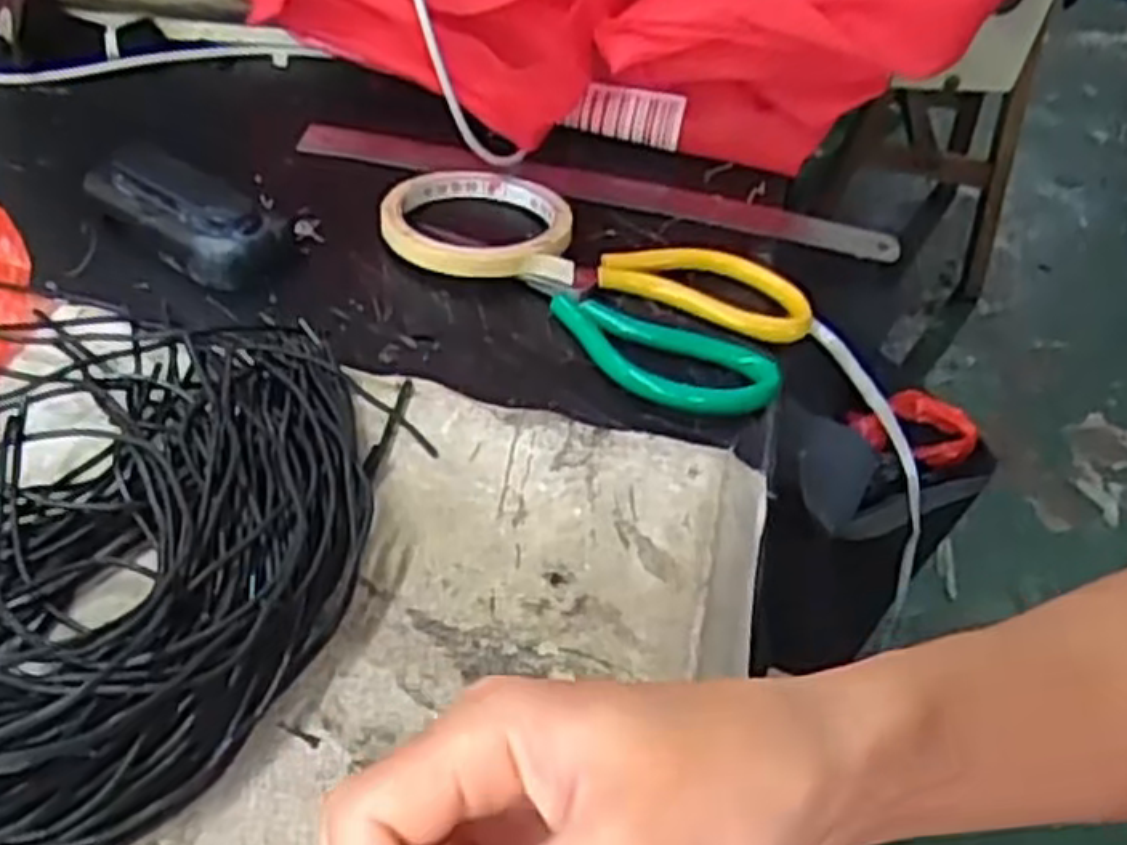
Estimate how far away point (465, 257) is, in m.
0.54
